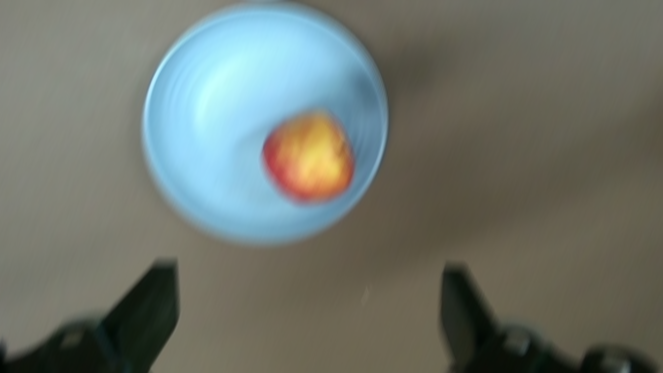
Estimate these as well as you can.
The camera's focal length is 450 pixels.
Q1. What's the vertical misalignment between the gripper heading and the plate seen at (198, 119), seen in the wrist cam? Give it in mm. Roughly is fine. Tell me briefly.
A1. Should be 47 mm up.

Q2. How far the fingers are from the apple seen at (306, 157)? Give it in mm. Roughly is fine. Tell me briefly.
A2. Distance is 178 mm.

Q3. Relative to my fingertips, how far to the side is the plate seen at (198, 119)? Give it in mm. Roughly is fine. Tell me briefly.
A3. Should be 110 mm left.

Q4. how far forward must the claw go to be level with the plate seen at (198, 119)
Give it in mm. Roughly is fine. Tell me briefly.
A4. About 223 mm.

